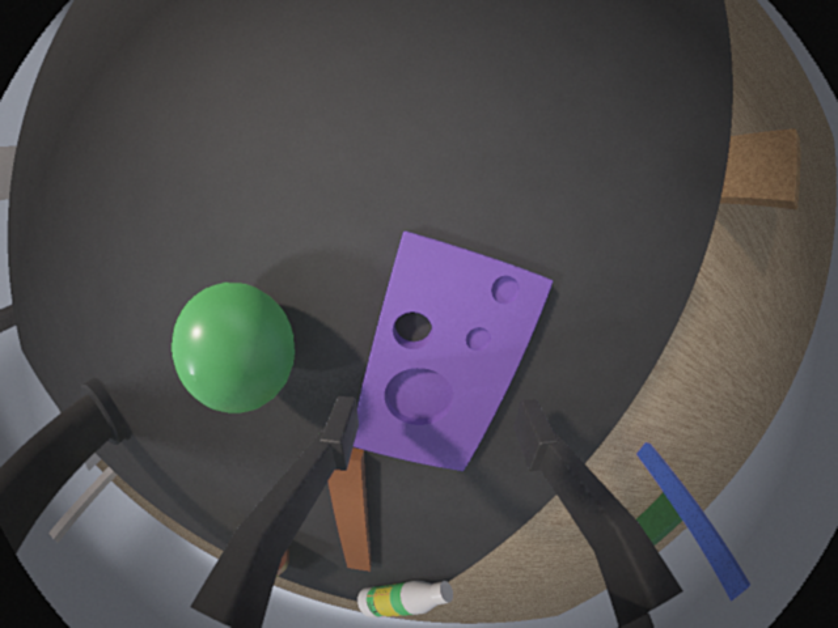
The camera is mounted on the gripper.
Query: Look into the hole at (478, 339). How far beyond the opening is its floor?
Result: 0.003 meters
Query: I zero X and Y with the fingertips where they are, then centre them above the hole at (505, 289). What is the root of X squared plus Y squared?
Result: 0.063 meters
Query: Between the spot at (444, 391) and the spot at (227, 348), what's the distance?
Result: 0.118 meters
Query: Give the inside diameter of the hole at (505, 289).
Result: 0.015 meters
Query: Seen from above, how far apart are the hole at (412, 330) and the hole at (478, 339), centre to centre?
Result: 0.034 meters
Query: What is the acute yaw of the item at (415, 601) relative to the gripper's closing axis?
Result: 38 degrees
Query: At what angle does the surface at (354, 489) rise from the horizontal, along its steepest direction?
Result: 0 degrees
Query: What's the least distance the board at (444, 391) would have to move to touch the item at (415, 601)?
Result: 0.213 meters
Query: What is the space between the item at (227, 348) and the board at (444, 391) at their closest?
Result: 0.040 meters
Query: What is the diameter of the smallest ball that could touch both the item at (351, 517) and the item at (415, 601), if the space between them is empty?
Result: 0.056 meters
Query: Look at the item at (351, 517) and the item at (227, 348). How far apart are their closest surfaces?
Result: 0.063 meters
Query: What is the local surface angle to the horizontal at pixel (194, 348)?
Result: 23 degrees
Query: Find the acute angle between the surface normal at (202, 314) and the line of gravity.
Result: 50 degrees
